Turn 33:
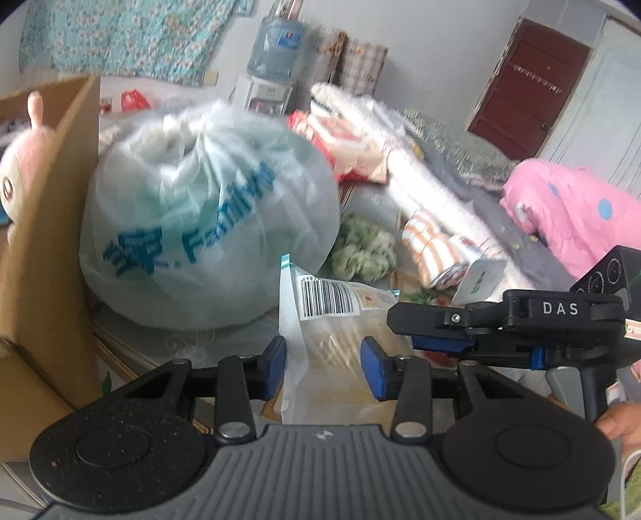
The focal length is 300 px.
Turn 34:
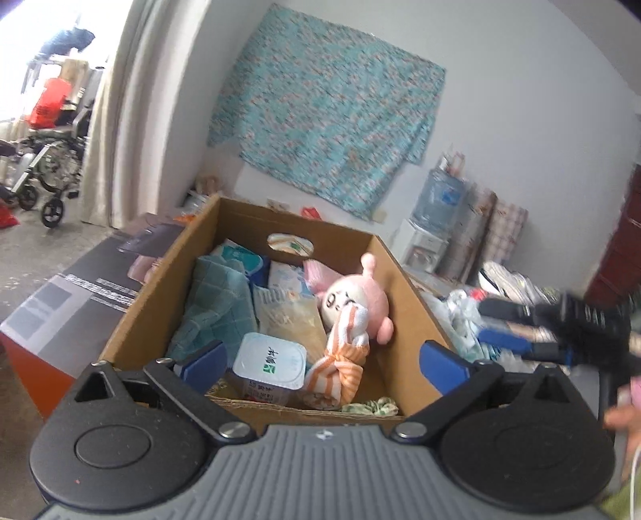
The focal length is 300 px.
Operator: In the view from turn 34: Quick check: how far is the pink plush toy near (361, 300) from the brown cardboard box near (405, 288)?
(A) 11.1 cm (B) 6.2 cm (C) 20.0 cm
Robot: B
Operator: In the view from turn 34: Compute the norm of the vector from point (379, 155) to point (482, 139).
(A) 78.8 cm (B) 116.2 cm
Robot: A
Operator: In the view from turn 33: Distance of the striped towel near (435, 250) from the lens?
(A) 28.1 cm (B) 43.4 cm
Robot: A
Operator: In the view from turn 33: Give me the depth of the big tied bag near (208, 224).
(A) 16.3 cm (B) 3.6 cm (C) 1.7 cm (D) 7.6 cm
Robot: A
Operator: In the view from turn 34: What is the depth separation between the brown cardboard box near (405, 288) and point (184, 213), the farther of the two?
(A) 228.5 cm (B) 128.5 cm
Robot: B
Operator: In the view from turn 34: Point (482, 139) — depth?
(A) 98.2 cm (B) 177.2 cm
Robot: B
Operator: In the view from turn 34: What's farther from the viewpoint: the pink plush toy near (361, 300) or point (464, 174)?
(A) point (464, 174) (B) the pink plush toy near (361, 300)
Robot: A
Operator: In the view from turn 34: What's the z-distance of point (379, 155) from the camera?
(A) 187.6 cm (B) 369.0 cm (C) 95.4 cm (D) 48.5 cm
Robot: A
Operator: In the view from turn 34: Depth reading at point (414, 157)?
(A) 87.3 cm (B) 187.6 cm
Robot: B
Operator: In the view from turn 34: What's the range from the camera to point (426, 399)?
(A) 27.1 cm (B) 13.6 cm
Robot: A
